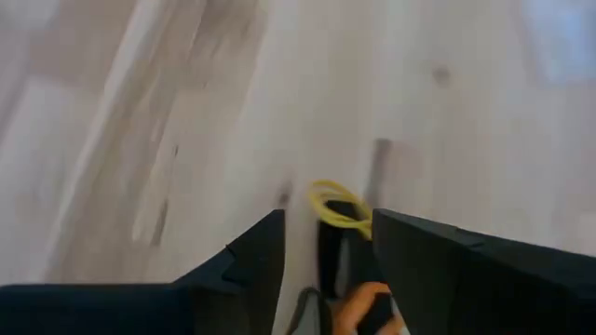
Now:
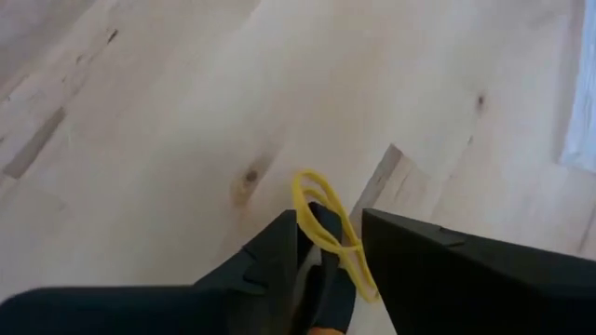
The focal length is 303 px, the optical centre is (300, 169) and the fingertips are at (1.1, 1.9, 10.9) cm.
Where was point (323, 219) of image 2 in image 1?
[338, 208]
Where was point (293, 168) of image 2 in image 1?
[308, 183]
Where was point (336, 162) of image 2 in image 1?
[337, 167]
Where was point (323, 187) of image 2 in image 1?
[333, 187]
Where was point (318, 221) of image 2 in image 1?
[336, 211]
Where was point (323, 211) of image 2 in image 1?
[338, 204]
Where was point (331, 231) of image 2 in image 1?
[347, 214]
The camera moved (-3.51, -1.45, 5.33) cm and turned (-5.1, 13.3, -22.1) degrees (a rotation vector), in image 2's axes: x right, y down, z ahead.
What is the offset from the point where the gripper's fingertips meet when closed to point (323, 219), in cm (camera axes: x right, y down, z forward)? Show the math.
In image 1: (338, 208)
Lens distortion: small
Without the rotation = (338, 208) rotated by (5.1, -13.3, 22.1) degrees = (257, 179)
Shift in x = 257 - 323 = -66 px
Pixels from centre = 257 - 300 = -43 px
Depth = (focal length × move right - pixels from centre × move ahead) / shift = (303 × (-3.51) - (-43) × 5.33) / (-66) = (-1063.53 - (-229.19)) / (-66) = -834.34 / (-66) = 12.6 cm
Right of the camera = (x - centre x) × depth / focal length = (323 - 300) × 12.6 / 303 = 1.0 cm
Down from the camera = (y - centre y) × depth / focal length = (219 - 169) × 12.6 / 303 = 2.1 cm
Offset = (right, down, depth) - fingertips = (1.0, 2.1, 12.6) - (1.1, 1.9, 10.9) = (-0.1, 0.2, 1.7) cm
Between the fingers? no
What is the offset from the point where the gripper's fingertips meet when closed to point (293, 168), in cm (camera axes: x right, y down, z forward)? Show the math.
In image 1: (308, 183)
Lens distortion: small
Without the rotation = (308, 183) rotated by (5.1, -13.3, 22.1) degrees = (238, 145)
Shift in x = 238 - 293 = -55 px
Pixels from centre = 238 - 300 = -62 px
Depth = (focal length × move right - pixels from centre × move ahead) / shift = (303 × (-3.51) - (-62) × 5.33) / (-55) = (-1063.53 - (-330.46)) / (-55) = -733.07 / (-55) = 13.3 cm
Right of the camera = (x - centre x) × depth / focal length = (293 - 300) × 13.3 / 303 = -0.3 cm
Down from the camera = (y - centre y) × depth / focal length = (168 - 169) × 13.3 / 303 = 0.0 cm
Offset = (right, down, depth) - fingertips = (-0.3, 0.0, 13.3) - (1.1, 1.9, 10.9) = (-1.4, -1.9, 2.4) cm
Between the fingers? no
